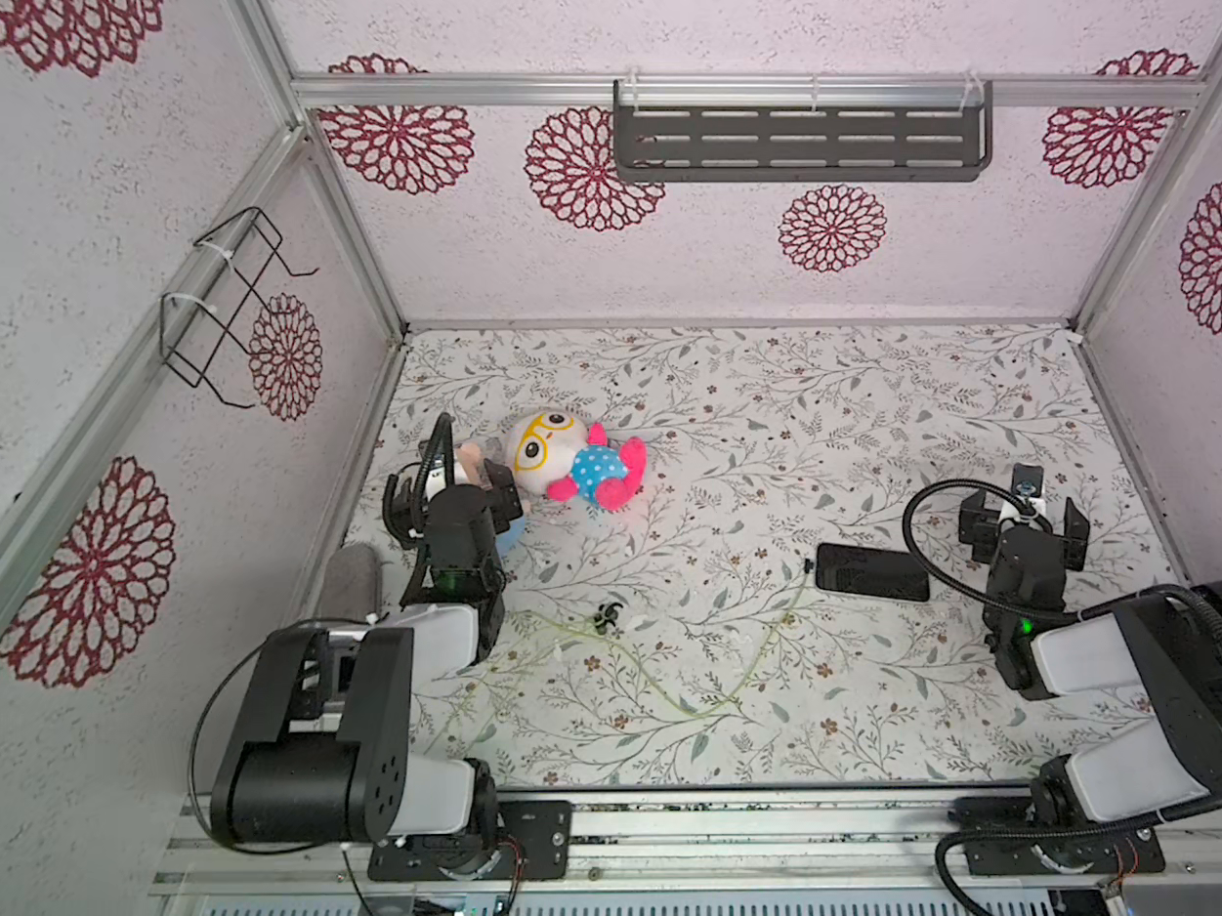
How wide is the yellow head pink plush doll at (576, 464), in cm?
11.2
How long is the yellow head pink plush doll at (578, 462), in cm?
18.6
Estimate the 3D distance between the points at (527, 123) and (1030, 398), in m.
0.855
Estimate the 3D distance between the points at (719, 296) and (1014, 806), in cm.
83.3
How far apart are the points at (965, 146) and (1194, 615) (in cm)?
64.0
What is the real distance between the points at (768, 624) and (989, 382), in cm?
55.0
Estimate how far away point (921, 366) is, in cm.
118.6
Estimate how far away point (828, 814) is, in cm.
78.6
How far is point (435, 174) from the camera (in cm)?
105.6
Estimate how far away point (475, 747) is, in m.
0.818
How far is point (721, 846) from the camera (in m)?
0.767
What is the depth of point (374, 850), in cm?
74.3
